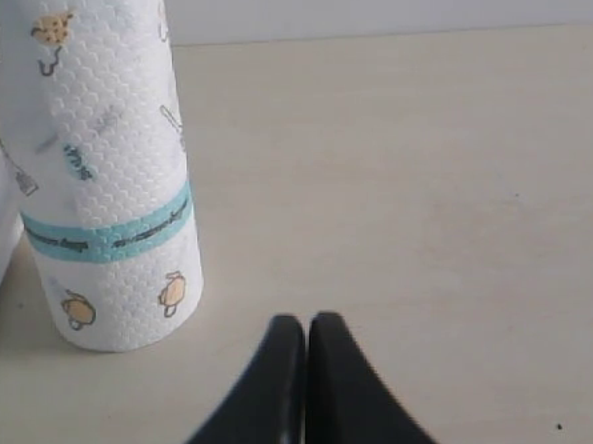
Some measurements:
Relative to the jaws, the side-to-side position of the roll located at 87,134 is 3.5 in left.
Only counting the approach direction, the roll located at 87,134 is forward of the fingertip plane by 6.4 in.
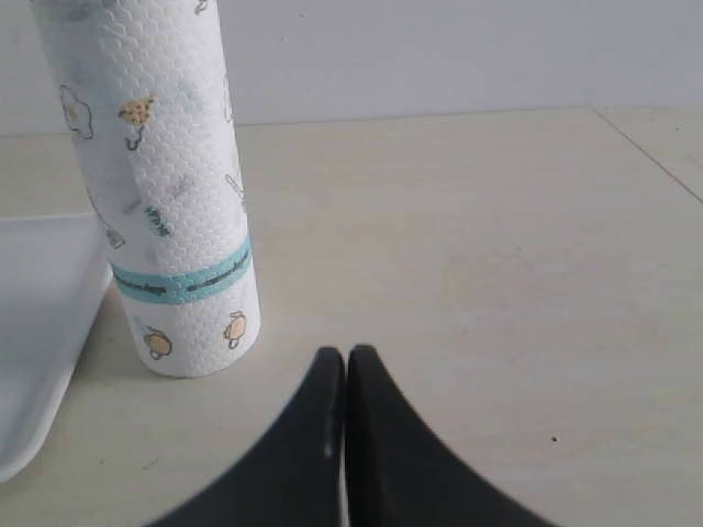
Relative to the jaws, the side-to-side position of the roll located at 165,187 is 3.5 in left.
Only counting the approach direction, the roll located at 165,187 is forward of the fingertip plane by 6.3 in.
